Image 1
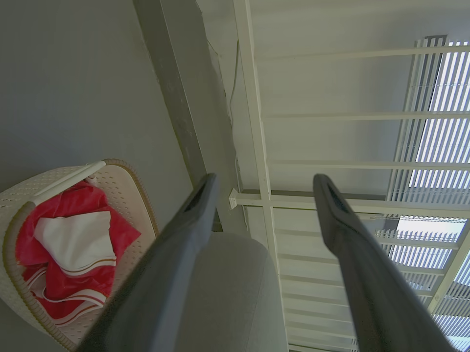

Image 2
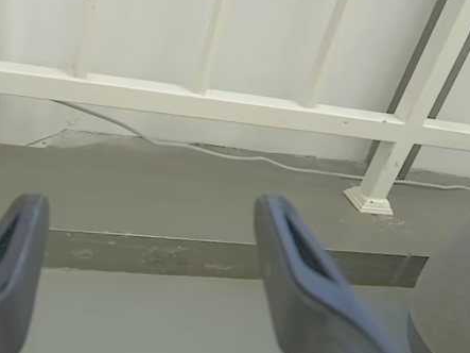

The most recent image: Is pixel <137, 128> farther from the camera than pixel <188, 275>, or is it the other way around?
pixel <137, 128>
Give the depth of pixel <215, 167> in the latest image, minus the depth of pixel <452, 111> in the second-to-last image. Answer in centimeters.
33
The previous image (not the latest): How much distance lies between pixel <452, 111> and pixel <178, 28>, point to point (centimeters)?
88
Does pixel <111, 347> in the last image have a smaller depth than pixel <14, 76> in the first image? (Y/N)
N
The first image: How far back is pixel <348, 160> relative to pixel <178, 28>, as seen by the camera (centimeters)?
34
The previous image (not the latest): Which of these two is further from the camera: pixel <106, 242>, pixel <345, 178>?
pixel <345, 178>
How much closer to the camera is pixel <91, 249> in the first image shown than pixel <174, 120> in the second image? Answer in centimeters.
63
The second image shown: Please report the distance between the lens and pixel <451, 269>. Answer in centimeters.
70
